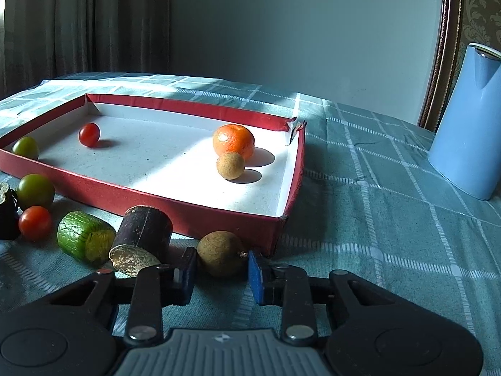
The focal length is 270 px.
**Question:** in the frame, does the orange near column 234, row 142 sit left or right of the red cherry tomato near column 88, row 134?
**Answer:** right

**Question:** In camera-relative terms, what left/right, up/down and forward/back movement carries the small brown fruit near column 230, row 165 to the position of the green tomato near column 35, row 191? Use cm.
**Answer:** left 15.9 cm, down 2.3 cm, back 6.2 cm

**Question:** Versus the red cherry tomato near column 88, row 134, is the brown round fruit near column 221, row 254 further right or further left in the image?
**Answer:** right

